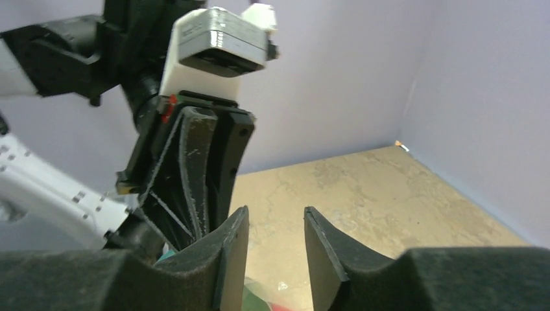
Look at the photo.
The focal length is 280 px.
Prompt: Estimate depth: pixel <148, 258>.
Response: 400 millimetres.

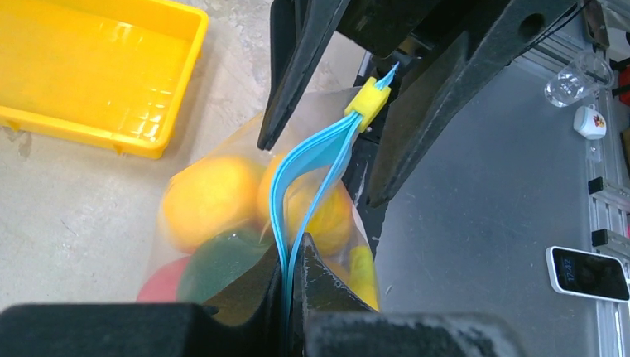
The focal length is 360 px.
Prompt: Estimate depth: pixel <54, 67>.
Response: 501 millimetres.

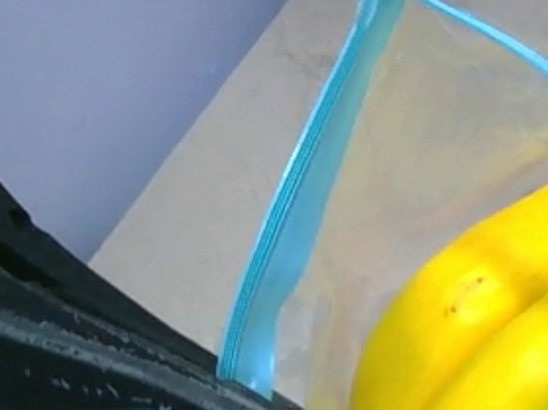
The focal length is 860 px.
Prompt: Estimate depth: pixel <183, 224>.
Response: 608 millimetres.

